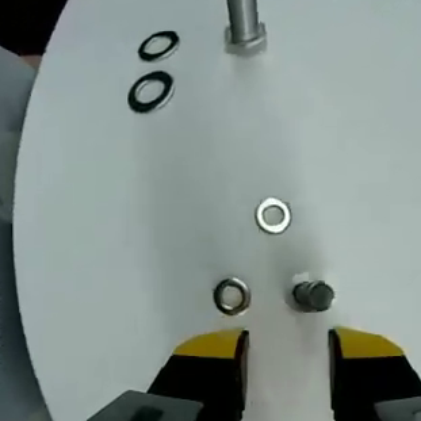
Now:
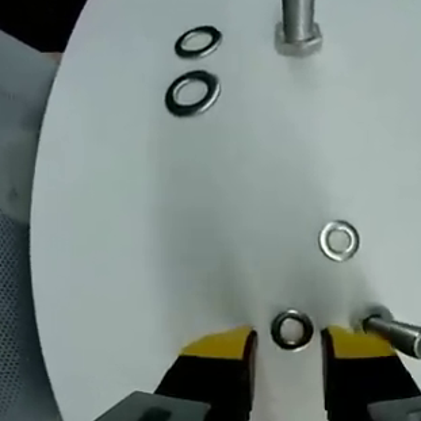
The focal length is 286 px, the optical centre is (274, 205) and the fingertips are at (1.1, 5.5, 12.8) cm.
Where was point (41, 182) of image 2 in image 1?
[23, 180]
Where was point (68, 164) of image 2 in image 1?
[46, 160]
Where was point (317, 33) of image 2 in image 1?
[262, 33]
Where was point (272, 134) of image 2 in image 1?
[218, 126]
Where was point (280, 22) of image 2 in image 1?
[229, 24]
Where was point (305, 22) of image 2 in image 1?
[249, 23]
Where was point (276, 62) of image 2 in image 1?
[226, 62]
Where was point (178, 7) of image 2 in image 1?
[144, 12]
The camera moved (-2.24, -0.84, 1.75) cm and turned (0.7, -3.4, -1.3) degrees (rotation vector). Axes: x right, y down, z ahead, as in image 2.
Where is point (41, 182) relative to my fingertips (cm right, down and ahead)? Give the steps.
Same point in image 1: (23, 180)
Lens distortion: too large to triangulate
Estimated depth ≈ 15.9 cm
Right of the camera ≈ -17.3 cm
Down from the camera ≈ -1.7 cm
Offset = (right, down, depth) − fingertips = (-17.3, -1.7, 15.9) − (1.1, 5.5, 12.8) = (-18.4, -7.2, 3.1) cm
Between the fingers? no
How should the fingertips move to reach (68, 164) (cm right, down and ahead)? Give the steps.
Same point in image 1: (46, 160)
Lens distortion: too large to triangulate
Estimated depth ≈ 16.0 cm
Right of the camera ≈ -14.4 cm
Down from the camera ≈ -2.9 cm
Offset = (right, down, depth) − fingertips = (-14.4, -2.9, 16.0) − (1.1, 5.5, 12.8) = (-15.5, -8.4, 3.2) cm
Between the fingers? no
